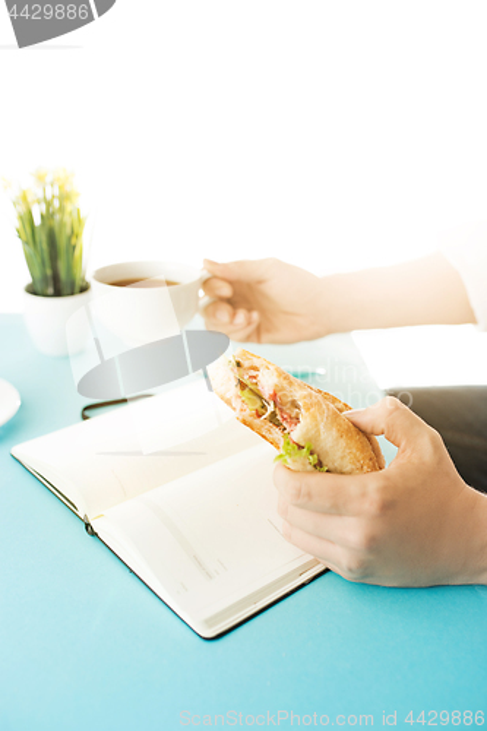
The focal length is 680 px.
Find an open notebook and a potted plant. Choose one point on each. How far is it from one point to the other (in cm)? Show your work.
Open notebook: at (179, 502), depth ~ 50.9 cm
Potted plant: at (53, 259), depth ~ 72.3 cm
Offset in the image plane ~ 26.4 cm
Depth offset = 72.3 - 50.9 = 21.4 cm
Distance = sqrt(offset in the image plane**2 + depth offset**2) = sqrt(26.4**2 + 21.4**2) = 34.0 cm
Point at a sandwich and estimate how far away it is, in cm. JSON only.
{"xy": [294, 417], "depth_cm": 50.1}
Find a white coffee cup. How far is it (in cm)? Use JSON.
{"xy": [145, 300], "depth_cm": 64.4}
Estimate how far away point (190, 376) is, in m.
0.64
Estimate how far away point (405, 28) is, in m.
0.70
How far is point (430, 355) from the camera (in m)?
0.79
